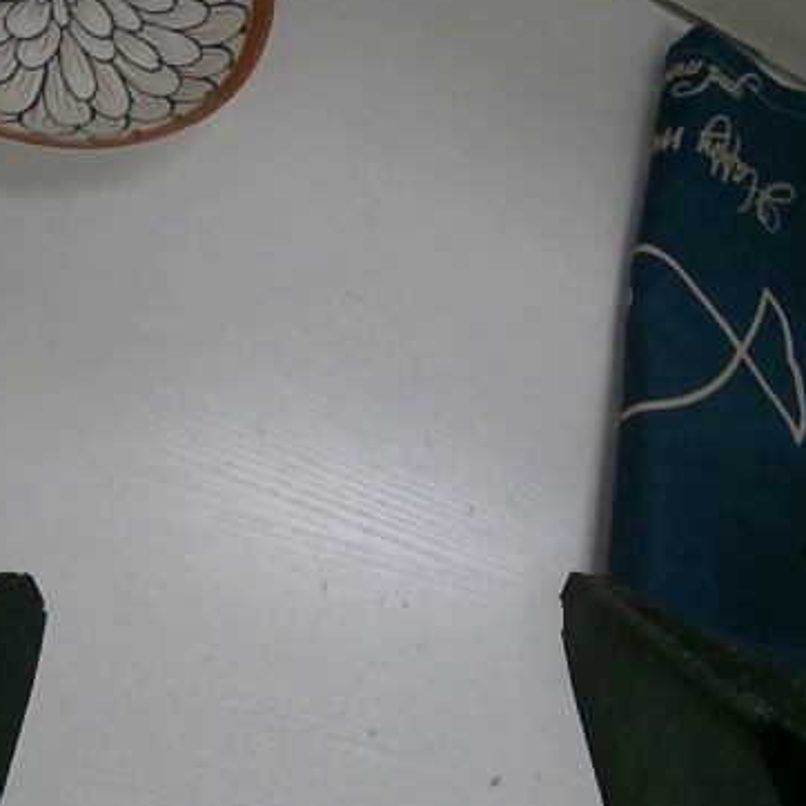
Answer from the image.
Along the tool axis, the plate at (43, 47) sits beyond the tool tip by 33 cm.
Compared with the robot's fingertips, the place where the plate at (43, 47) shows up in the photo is higher.
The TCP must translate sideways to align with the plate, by 13 cm to the left.
